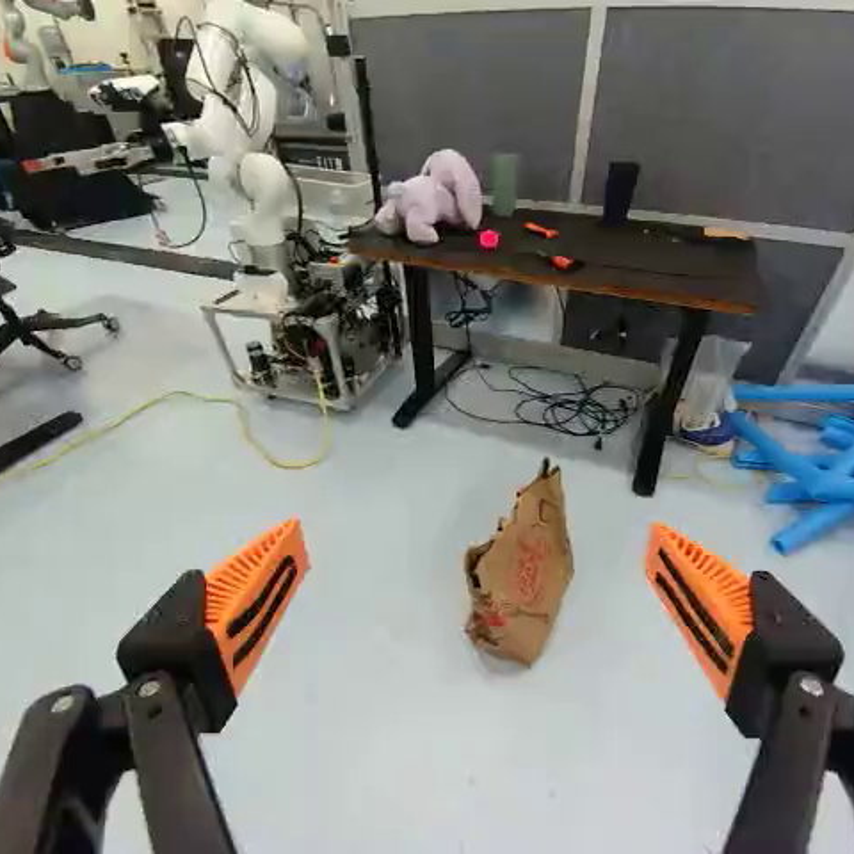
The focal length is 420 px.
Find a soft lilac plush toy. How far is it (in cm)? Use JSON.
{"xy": [443, 194], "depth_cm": 111.1}
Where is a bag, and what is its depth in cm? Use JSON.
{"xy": [518, 573], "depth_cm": 89.4}
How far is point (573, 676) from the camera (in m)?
0.927
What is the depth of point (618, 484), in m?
1.341
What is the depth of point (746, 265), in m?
1.054
